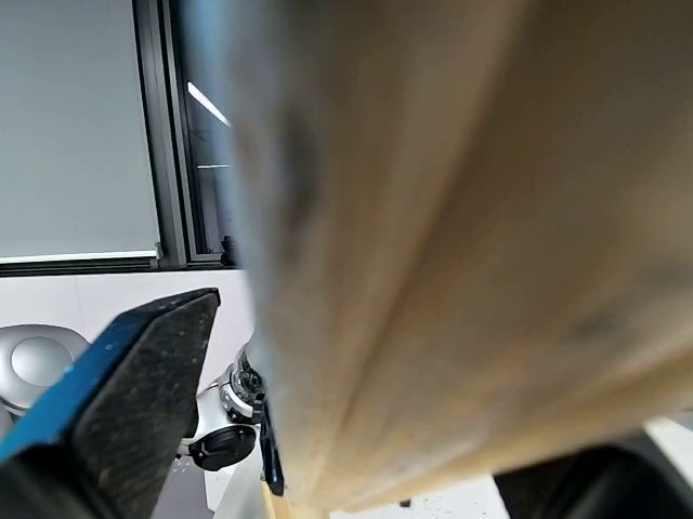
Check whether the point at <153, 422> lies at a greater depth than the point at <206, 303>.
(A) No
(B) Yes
A

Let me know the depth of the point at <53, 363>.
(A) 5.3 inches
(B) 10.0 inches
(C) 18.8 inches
B

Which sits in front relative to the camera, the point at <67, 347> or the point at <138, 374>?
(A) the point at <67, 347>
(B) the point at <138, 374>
B

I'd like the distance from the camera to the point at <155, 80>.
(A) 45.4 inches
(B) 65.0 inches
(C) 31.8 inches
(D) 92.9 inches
C

